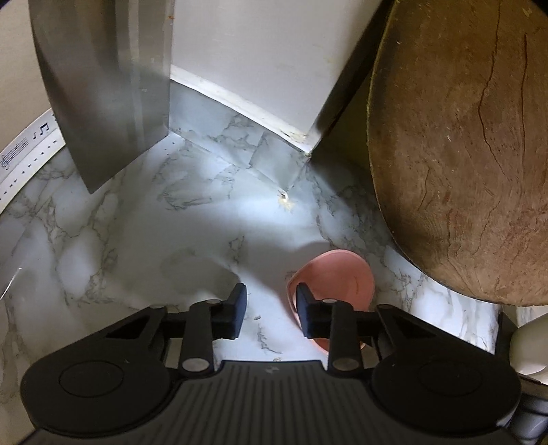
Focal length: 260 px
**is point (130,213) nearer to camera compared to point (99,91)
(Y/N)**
N

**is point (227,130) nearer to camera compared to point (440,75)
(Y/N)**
N

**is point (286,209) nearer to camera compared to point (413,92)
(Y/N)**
N

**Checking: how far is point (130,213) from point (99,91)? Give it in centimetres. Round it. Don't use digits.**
Nine centimetres

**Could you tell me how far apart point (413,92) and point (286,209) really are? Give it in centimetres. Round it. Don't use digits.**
Fourteen centimetres

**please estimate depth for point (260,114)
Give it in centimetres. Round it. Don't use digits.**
Seventeen centimetres

